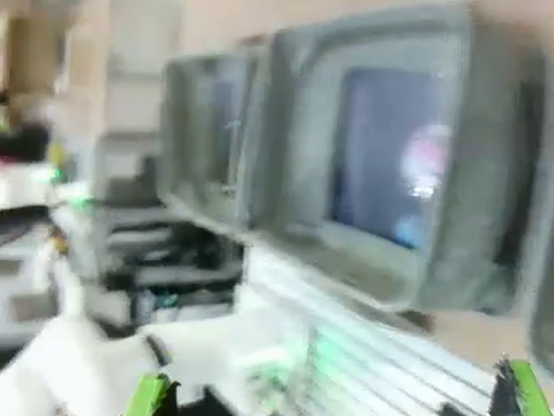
[INFO] pixel 241,294 camera range: 112.8 cm
[INFO] Euclidean pixel 304,357–pixel 278,105: 48.7 cm
[INFO] viewer distance to pixel 281,294: 100.2 cm
[INFO] lens-to-pixel 278,105 distance: 61.5 cm
[INFO] pixel 304,357 depth value: 94.6 cm
[INFO] closer one (pixel 185,106, pixel 541,47): pixel 541,47
[INFO] pixel 289,283 range from camera: 98.2 cm
